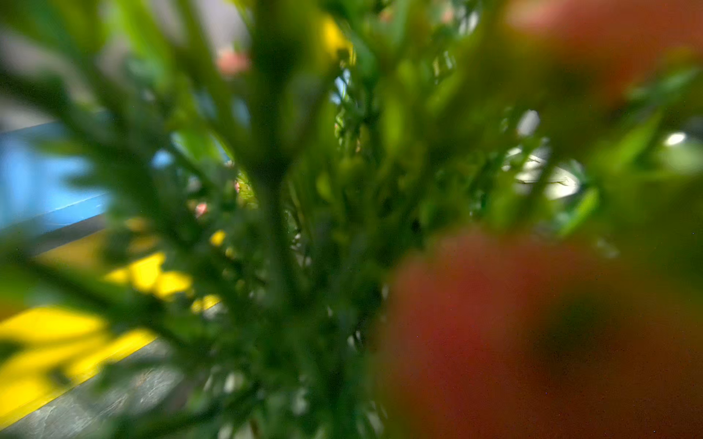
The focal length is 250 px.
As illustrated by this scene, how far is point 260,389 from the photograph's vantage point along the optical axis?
0.264 feet

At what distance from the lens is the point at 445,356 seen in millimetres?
52

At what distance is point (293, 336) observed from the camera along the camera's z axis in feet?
0.242

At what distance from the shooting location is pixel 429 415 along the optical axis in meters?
0.050

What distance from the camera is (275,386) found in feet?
0.231

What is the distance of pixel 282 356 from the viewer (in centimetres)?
7.7

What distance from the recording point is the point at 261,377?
80 mm

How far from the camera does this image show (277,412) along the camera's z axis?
71 mm
